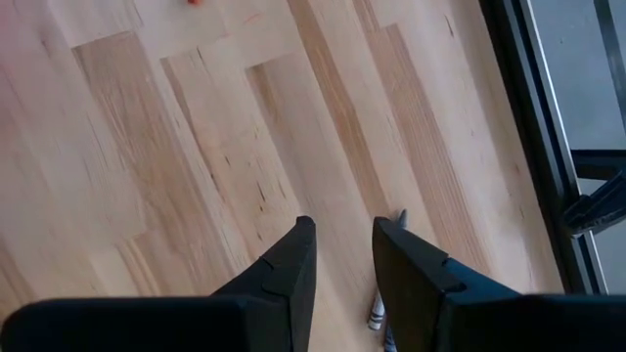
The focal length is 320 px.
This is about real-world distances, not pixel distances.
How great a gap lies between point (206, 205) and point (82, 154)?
0.257 ft

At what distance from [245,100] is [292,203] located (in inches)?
2.97

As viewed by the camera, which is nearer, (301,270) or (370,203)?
(301,270)

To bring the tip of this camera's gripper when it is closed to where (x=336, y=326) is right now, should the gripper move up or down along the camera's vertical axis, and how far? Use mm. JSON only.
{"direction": "down", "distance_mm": 93}

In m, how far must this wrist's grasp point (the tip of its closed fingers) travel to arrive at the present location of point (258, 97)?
0.134

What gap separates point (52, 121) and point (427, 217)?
25.7cm

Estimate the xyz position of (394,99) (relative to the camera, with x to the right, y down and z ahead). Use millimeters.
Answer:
(55, -56, 231)

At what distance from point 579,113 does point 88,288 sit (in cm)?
158.4

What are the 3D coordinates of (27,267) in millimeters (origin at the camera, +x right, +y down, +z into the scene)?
(-177, 55, 189)

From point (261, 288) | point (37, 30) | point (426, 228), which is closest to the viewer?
point (261, 288)

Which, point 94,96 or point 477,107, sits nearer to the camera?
point 94,96

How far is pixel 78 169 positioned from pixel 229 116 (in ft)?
0.315

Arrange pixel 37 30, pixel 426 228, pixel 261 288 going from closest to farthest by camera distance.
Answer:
pixel 261 288, pixel 37 30, pixel 426 228

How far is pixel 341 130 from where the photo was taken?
0.734ft

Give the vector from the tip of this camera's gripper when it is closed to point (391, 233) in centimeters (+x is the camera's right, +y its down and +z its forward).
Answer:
(1.0, -0.3, -2.0)

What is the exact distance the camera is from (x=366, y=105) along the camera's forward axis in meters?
0.226

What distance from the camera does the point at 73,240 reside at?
19.3 centimetres

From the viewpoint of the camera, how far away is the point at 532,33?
22.9cm

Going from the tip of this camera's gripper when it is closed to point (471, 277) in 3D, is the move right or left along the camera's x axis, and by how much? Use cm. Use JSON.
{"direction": "right", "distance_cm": 2.1}

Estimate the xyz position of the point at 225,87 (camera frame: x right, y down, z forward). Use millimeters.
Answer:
(-61, -59, 205)

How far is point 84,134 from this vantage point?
0.190m

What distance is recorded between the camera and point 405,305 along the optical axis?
0.076 metres

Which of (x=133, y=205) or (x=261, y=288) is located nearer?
(x=261, y=288)

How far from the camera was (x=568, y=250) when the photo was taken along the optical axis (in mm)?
256

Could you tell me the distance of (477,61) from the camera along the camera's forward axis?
9.55 inches

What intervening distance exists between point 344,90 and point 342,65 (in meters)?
0.018

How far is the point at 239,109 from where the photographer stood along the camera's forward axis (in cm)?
20.8
